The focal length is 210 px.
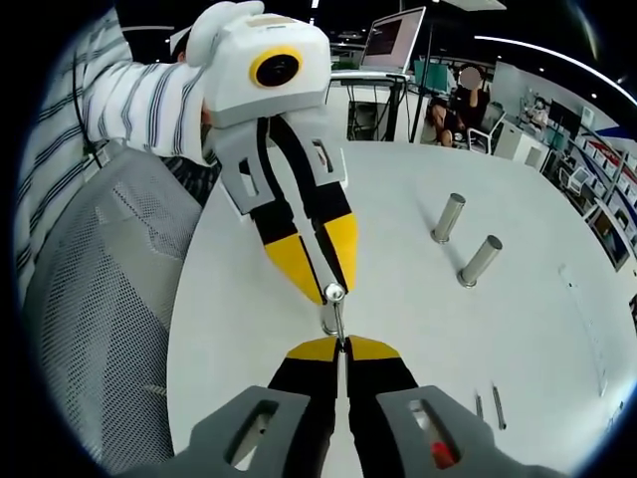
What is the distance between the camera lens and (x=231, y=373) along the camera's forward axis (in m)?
0.136

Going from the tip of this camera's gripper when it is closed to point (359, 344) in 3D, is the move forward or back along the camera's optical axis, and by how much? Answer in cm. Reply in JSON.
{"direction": "back", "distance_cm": 2.6}

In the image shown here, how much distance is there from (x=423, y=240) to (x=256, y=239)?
204 millimetres

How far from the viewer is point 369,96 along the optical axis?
1.523m

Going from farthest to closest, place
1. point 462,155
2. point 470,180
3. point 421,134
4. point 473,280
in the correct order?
1. point 421,134
2. point 462,155
3. point 470,180
4. point 473,280

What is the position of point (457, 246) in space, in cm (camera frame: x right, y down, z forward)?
(16.2, 0.4, 23.8)

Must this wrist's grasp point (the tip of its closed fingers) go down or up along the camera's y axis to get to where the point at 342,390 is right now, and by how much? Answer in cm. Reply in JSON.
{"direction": "down", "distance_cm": 5.5}

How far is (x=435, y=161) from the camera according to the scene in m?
0.410

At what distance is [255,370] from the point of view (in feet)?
0.463

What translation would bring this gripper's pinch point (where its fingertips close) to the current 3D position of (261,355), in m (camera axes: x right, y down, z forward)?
(-0.063, 0.032, 0.026)

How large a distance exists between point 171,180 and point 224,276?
0.180m

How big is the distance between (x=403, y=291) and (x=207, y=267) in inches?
8.44

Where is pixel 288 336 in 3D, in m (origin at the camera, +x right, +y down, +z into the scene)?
(-0.037, 0.079, 0.165)

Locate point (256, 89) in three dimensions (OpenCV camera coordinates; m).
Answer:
(-0.040, -0.081, 0.084)

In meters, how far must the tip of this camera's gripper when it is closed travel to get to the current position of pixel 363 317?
0.059

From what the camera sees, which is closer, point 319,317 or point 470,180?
point 319,317

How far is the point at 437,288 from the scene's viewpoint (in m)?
0.198

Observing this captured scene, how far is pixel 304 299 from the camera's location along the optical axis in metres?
0.190

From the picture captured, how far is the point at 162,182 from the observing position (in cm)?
21.8

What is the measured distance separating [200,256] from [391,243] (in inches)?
9.08

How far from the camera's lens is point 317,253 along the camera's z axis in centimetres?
22.8

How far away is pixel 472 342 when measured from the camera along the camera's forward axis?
154 millimetres

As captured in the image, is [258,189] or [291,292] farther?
[291,292]

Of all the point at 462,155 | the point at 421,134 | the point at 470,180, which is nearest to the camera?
the point at 470,180

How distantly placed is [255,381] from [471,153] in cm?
70.9

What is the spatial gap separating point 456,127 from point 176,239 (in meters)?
2.206

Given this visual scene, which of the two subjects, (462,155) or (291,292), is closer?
(291,292)
